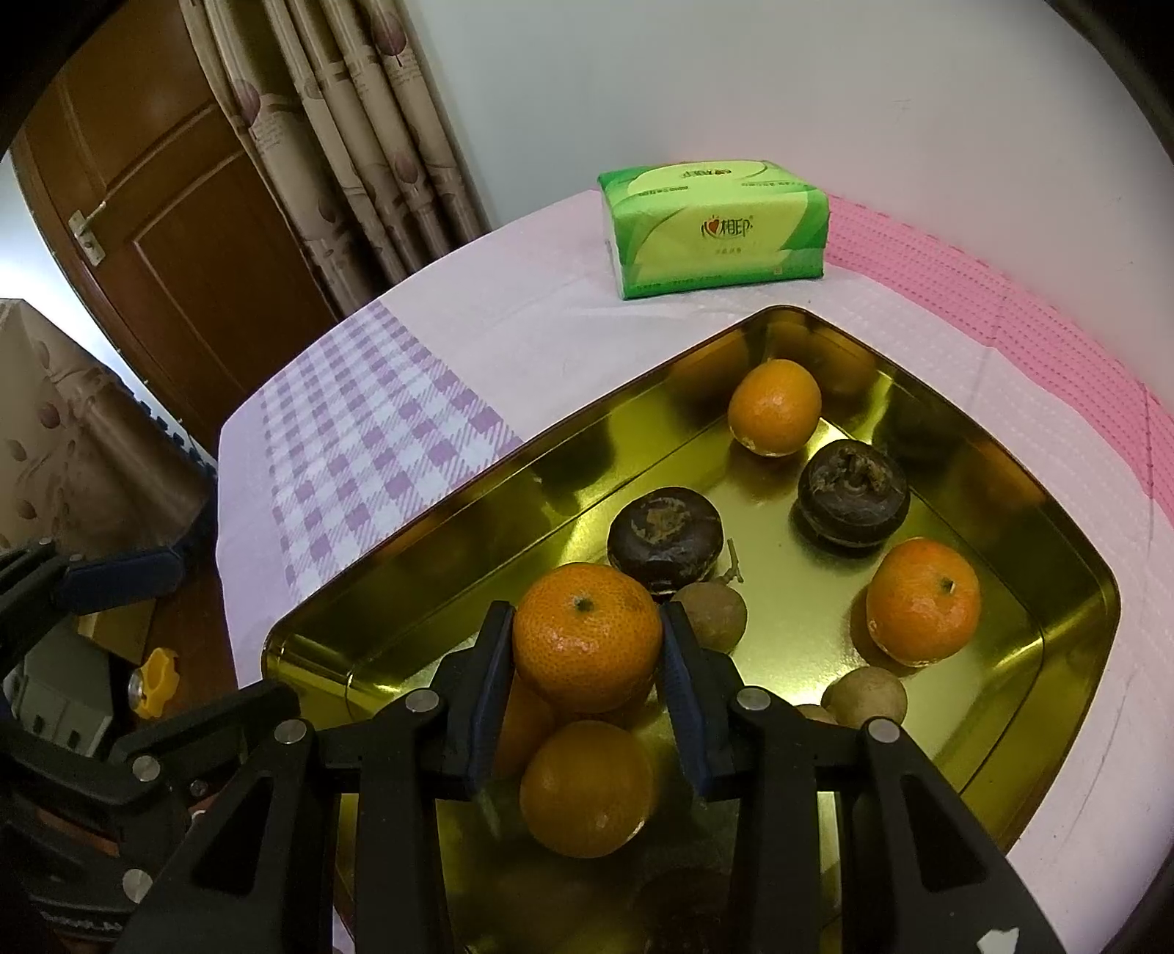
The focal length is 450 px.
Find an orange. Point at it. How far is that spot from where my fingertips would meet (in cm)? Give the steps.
Where the fingertips would meet: pixel (587, 623), depth ~ 12.9 cm
Orange: pixel (585, 624), depth ~ 10.0 cm
Ahead = object depth - fingertip depth = 10.0 - 12.9 = -2.9 cm
Right of the fingertips ~ -0.1 cm
Down from the fingertips ~ -0.8 cm
Straight-line distance = sqrt(ahead**2 + right**2 + down**2) = sqrt((-2.9)**2 + (-0.1)**2 + (-0.8)**2) = 3.0 cm
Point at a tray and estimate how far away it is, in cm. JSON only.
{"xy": [475, 561], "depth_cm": 15.9}
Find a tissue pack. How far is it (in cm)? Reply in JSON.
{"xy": [687, 227], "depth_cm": 21.6}
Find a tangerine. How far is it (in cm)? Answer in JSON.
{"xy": [776, 402], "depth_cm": 15.3}
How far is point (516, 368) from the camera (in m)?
0.239
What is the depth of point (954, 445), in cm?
11.7
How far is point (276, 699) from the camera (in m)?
0.084
